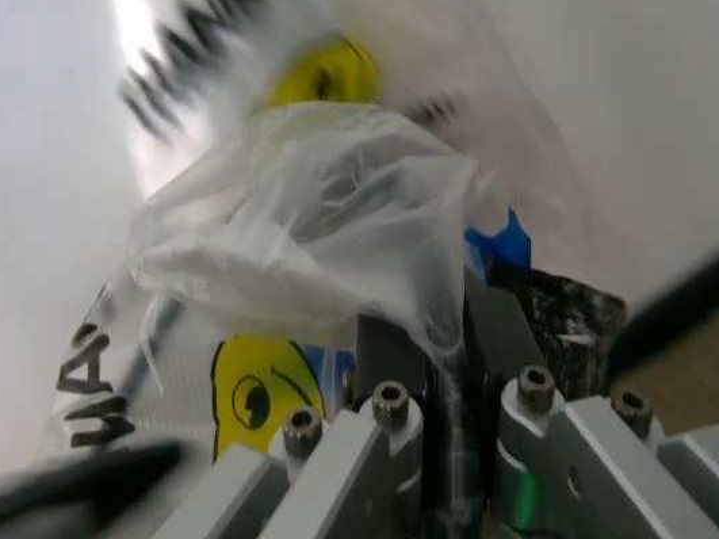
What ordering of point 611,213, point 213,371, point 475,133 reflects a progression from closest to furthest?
point 213,371
point 475,133
point 611,213

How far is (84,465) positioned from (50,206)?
30.5cm

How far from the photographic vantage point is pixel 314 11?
325mm

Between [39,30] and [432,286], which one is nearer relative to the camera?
[432,286]

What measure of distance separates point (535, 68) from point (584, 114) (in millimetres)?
53

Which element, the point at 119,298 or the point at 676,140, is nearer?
the point at 119,298

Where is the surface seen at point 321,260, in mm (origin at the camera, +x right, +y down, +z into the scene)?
(-10, -2, 117)

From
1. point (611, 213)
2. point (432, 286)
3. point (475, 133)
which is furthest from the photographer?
point (611, 213)

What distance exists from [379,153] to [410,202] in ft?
0.065

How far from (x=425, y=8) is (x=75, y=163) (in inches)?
12.86

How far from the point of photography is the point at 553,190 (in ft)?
0.984

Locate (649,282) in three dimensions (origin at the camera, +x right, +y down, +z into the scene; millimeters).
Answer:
(282, 9, 409)

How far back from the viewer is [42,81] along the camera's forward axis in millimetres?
379

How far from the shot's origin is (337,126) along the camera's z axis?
0.476ft

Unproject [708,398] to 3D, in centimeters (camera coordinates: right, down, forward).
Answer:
(31.8, 8.8, 37.8)

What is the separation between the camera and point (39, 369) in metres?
0.493

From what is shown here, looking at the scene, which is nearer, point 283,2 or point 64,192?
point 283,2

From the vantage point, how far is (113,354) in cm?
20.7

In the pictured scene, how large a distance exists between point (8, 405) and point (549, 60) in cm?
62.8

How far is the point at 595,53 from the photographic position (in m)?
0.339

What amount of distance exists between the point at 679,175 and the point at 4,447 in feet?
2.505

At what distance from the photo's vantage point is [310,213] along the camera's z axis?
0.424 feet

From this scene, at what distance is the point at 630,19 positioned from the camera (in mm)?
329
